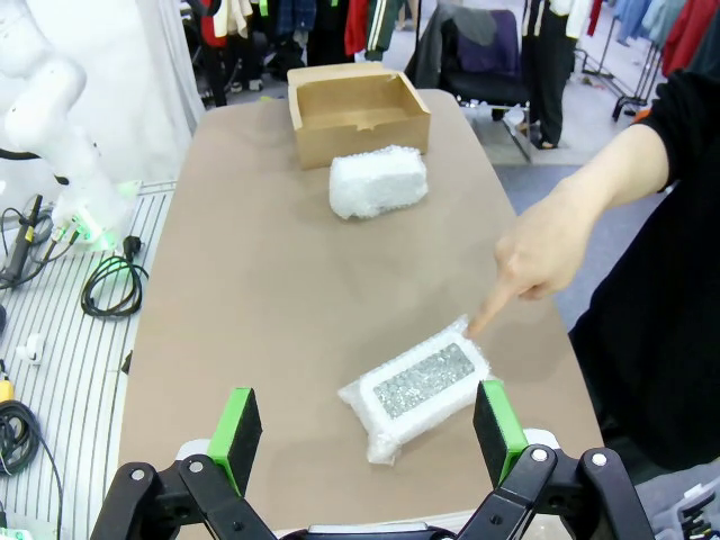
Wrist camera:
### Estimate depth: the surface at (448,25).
The depth is 192.1 cm.

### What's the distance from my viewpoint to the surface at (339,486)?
Maybe 40.2 cm.

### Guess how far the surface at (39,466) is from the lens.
The depth is 50.1 cm.

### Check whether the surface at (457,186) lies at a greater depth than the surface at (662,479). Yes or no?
No.

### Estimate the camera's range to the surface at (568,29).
Close to 170.9 cm.

